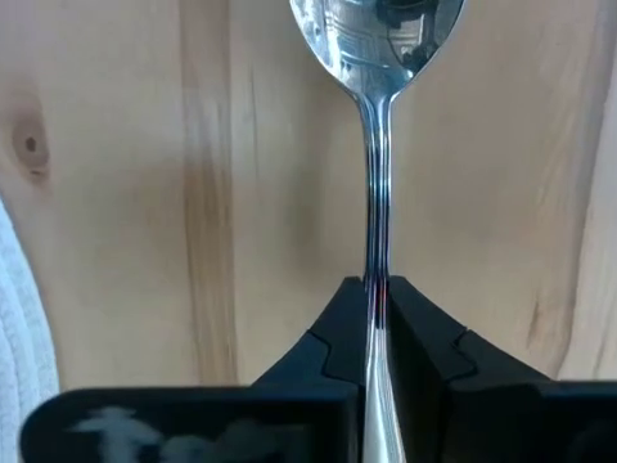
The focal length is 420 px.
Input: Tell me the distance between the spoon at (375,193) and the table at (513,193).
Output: About 0.038 m.
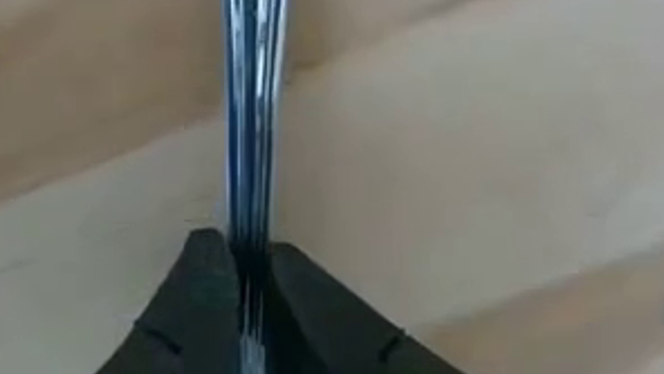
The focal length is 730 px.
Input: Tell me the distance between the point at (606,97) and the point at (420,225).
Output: About 0.032 m.
